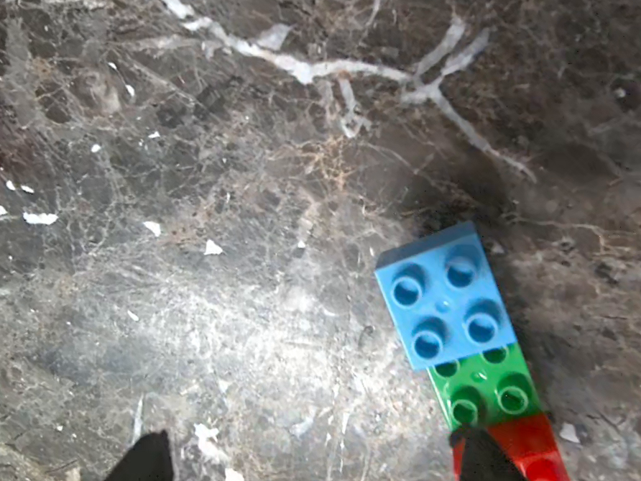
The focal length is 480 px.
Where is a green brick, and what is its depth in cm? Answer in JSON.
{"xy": [487, 392], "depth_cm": 16.3}
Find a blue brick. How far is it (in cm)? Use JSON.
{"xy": [435, 275], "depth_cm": 14.2}
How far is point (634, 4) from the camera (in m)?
0.154
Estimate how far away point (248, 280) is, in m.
0.201
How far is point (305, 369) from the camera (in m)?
0.200
